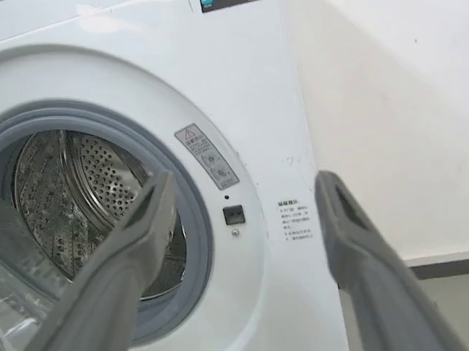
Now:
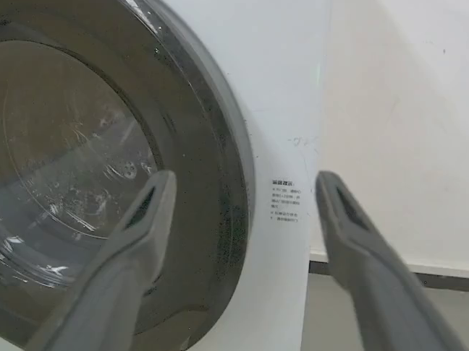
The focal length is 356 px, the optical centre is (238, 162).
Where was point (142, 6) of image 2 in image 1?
[122, 75]
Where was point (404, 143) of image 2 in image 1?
[403, 136]
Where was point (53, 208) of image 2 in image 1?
hidden
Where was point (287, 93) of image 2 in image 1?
[269, 118]
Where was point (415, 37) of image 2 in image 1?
[385, 35]
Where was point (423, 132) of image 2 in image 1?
[419, 121]
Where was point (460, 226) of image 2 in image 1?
out of view
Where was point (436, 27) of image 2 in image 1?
[402, 21]
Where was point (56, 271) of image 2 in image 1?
hidden
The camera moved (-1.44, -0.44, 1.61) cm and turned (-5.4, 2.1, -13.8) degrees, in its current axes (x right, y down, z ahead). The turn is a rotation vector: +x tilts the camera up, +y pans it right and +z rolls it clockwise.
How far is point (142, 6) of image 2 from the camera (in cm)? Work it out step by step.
Same point in image 1: (122, 75)
Lens distortion: small
Without the rotation = (122, 75) rotated by (5.4, -2.1, 13.8) degrees = (133, 9)
Disparity in x = 133 − 142 = -9 px, too small to triangulate
Depth ≈ 29.6 cm
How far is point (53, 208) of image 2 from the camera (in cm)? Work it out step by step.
Same point in image 1: hidden, so can't triangulate
Depth ≈ 48.7 cm
